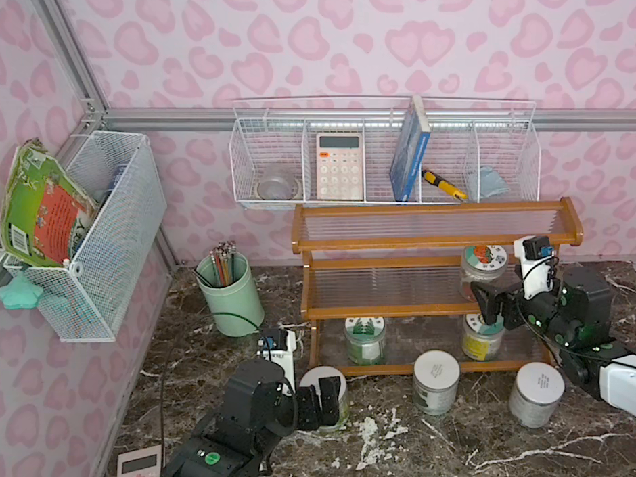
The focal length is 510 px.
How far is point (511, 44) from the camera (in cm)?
89.5
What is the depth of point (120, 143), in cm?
100.3
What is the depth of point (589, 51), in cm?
90.4
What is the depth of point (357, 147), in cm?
95.5
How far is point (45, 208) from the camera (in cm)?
75.1
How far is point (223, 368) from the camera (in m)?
1.047
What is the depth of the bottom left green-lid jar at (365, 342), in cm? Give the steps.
Physical span ≈ 10.6 cm
Edge pixels: (365, 316), (365, 367)
Span in pixels = 367 − 316 = 51 px
Depth = focal length × physical span ÷ span in pixels = 510 × 10.6 ÷ 51 = 106.0 cm
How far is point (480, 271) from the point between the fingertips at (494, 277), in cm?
2.8
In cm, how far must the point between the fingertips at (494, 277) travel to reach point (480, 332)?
14.0
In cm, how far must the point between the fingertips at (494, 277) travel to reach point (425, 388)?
23.2
